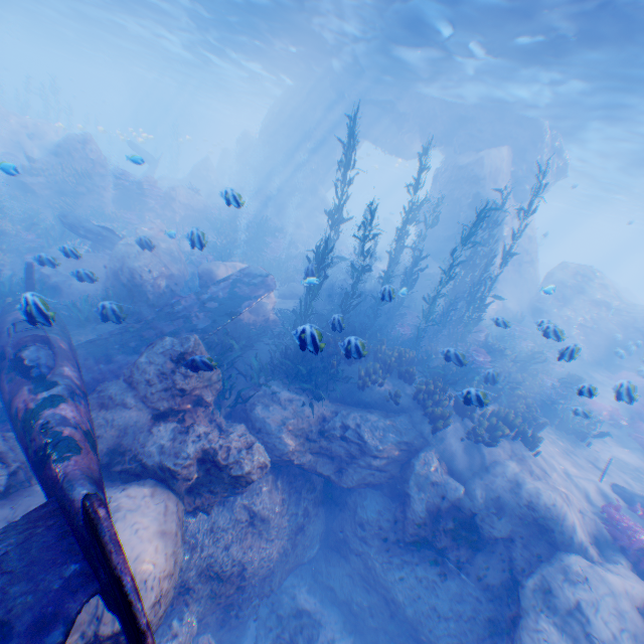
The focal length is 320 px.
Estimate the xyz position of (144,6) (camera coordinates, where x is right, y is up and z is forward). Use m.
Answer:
(-11.29, 20.05, 20.47)

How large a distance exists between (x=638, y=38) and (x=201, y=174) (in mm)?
30362

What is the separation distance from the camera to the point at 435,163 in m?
48.7

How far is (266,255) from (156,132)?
48426mm

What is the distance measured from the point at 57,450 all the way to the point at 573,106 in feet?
78.8

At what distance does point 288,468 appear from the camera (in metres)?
9.02

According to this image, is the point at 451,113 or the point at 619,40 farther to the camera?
the point at 451,113

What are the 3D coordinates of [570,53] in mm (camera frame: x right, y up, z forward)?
(9448, 10215, 12266)

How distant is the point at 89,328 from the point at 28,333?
3.81m

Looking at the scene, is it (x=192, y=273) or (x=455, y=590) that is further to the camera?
(x=192, y=273)

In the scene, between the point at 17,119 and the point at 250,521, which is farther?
the point at 17,119

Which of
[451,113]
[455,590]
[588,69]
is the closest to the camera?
[455,590]

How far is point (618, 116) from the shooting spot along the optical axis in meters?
16.1

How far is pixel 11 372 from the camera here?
569 centimetres

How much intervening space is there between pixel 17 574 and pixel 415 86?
25.8 meters

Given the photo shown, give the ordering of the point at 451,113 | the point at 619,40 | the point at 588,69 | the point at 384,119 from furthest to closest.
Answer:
the point at 384,119, the point at 451,113, the point at 588,69, the point at 619,40

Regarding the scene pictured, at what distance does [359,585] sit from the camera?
962cm

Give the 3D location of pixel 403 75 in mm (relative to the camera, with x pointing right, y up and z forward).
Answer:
(4823, 14649, 19172)

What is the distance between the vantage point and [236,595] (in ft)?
26.0

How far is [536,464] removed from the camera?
30.6 ft

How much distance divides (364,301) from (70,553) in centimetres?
1708

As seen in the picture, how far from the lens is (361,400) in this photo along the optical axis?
1016cm

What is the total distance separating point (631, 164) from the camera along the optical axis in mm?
22719
